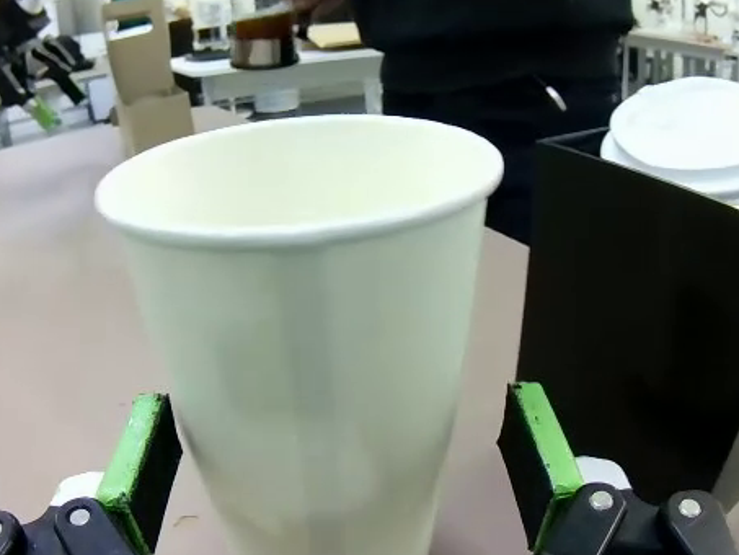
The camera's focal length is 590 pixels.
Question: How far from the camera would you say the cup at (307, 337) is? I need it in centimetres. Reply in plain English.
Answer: Looking through the camera, the cup at (307, 337) is about 9.1 cm away.

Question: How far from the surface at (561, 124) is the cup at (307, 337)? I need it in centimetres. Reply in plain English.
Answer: The estimated distance from the surface at (561, 124) to the cup at (307, 337) is 56.2 cm.

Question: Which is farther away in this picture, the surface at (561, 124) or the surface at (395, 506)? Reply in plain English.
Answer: Measured from the camera, the farther of the surface at (561, 124) and the surface at (395, 506) is the surface at (561, 124).

